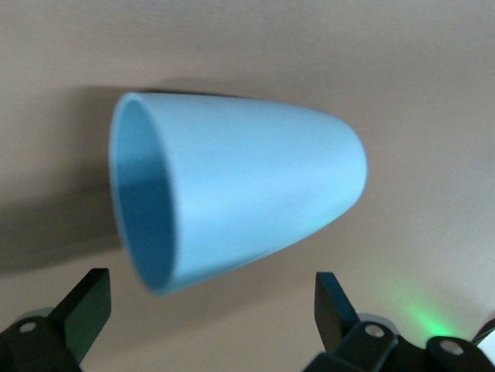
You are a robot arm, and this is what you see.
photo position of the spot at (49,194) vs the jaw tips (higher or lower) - Higher
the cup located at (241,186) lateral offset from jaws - Right: 1.3 centimeters
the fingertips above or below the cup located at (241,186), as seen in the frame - Below
